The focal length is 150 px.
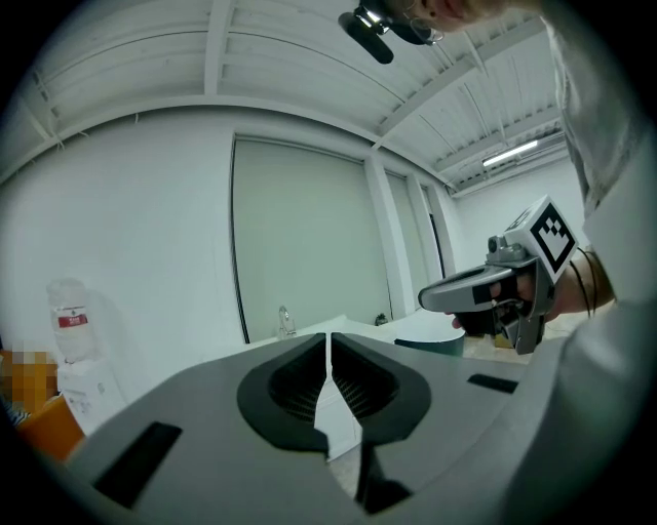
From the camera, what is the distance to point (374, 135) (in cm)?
150.2

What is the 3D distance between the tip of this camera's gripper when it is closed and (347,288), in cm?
135.4

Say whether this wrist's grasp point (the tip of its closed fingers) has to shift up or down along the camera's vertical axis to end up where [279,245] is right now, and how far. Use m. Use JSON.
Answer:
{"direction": "up", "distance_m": 0.180}

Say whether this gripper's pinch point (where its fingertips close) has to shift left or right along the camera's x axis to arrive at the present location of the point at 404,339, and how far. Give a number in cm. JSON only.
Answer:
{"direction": "right", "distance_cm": 48.1}

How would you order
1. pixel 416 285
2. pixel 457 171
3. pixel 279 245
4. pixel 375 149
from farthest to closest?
pixel 457 171 > pixel 416 285 > pixel 375 149 > pixel 279 245

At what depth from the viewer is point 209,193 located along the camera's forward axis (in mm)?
828

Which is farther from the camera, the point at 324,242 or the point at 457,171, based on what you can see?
the point at 457,171

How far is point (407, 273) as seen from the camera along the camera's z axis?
1678mm

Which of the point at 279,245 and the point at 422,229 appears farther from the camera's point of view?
the point at 422,229

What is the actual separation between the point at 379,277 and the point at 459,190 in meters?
3.840

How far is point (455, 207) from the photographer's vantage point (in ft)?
10.498

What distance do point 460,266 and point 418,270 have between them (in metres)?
1.536

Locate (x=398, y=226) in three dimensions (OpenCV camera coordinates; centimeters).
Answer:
(84.9, -42.6, 173.4)

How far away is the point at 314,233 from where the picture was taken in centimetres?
134.8

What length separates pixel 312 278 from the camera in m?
1.276

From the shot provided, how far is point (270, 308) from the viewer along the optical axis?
1.074 meters

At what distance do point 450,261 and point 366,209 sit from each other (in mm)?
2130

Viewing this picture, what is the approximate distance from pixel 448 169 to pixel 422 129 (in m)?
1.225

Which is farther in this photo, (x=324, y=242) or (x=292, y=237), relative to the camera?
(x=324, y=242)

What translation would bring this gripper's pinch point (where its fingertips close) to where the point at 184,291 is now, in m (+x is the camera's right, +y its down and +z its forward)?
(-0.833, 0.120, 0.586)

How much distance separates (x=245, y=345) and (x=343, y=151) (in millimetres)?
2101

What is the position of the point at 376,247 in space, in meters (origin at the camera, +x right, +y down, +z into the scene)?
(0.552, -0.160, 1.717)

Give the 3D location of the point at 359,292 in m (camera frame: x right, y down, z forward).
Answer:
(0.317, 0.310, 1.502)

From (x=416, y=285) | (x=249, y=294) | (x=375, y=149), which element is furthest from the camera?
(x=416, y=285)

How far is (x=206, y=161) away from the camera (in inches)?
32.40

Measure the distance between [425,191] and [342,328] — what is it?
3207mm

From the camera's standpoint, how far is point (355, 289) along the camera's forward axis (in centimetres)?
148.4
